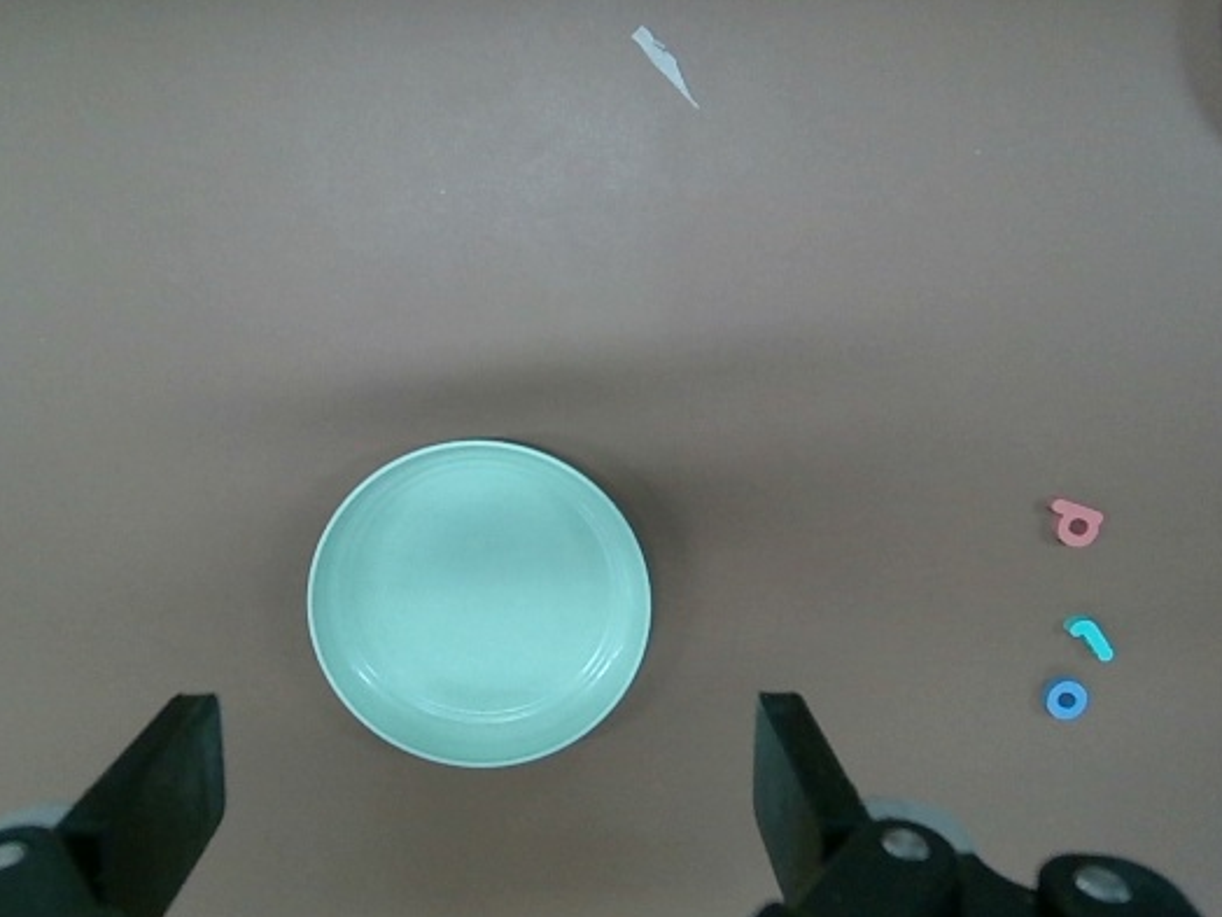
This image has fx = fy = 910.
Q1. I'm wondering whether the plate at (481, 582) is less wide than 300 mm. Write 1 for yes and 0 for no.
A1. 1

